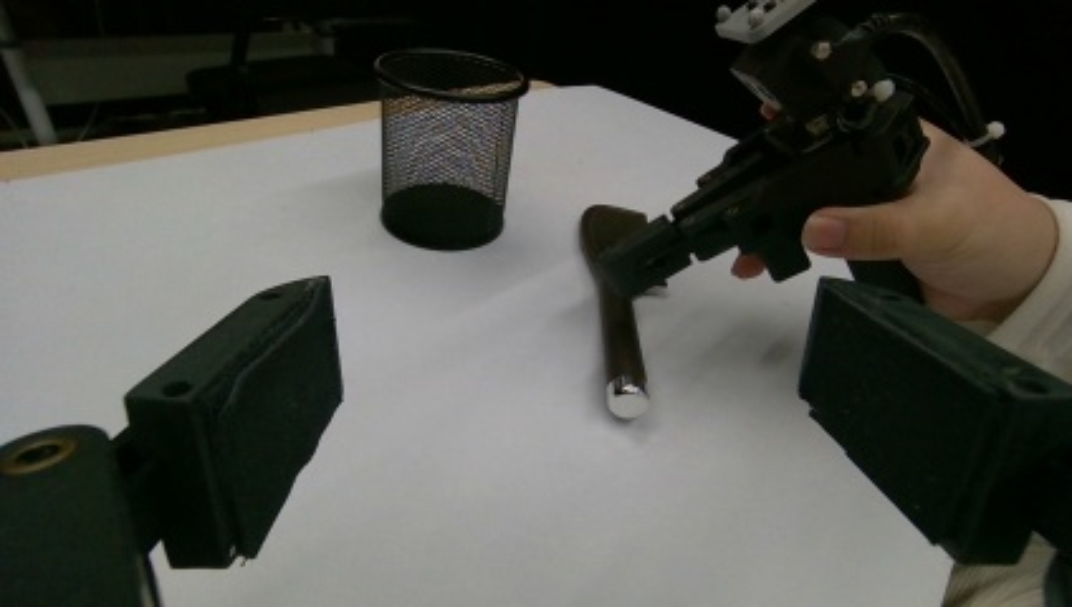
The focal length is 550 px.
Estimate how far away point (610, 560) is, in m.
0.201
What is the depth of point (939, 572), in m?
0.217
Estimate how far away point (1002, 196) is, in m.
0.224
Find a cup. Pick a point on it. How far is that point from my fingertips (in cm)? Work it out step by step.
Where the fingertips would meet: pixel (584, 313), depth ≈ 11.2 cm
Cup: pixel (458, 190), depth ≈ 32.7 cm
Forward = object depth − fingertip depth = 32.7 − 11.2 = 21.5 cm
Right of the fingertips ≈ -5.6 cm
Down from the fingertips ≈ -6.9 cm
Total distance = √(forward² + right² + down²) = √(21.5² + (-5.6)² + (-6.9)²) = 23.3 cm
